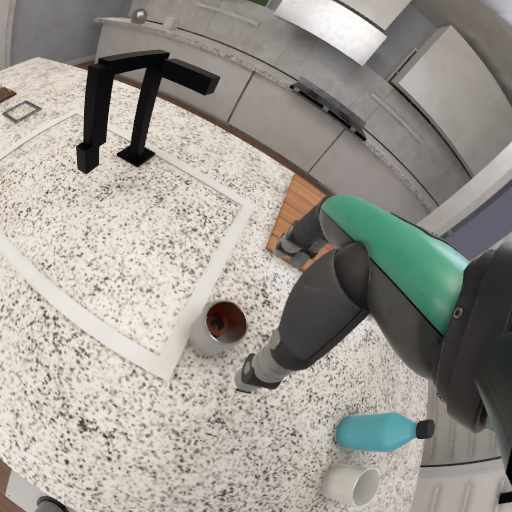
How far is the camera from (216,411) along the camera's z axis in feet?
1.101

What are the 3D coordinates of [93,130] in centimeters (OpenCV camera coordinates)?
(-29.8, -23.0, 30.5)

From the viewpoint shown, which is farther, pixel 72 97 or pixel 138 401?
pixel 72 97

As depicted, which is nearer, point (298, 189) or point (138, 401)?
point (138, 401)

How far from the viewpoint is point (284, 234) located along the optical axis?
0.232 meters

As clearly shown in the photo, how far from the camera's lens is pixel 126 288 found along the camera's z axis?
1.228 ft

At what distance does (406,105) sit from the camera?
2.224m

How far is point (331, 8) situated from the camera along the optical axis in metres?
1.254

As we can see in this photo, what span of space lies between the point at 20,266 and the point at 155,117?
65.8 cm

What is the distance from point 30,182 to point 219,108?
2.818m

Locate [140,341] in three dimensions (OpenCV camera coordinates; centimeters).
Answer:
(-19.7, 14.6, 34.1)

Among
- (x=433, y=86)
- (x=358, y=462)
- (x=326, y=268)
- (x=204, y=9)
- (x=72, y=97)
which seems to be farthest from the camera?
(x=204, y=9)

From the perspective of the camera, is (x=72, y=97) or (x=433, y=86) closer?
(x=72, y=97)

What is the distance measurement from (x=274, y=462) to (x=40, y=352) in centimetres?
46.2

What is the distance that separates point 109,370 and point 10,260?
29.3 cm

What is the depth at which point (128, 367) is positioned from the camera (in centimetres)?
30.9

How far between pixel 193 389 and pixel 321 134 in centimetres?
287.4

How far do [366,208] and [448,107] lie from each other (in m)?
3.220

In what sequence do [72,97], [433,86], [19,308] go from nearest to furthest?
[19,308]
[72,97]
[433,86]

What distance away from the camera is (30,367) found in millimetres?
214

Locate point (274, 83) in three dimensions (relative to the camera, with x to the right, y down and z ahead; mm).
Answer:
(215, -2004, 2158)

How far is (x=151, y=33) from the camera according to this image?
71.77 inches

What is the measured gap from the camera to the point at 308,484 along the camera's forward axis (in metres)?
0.305
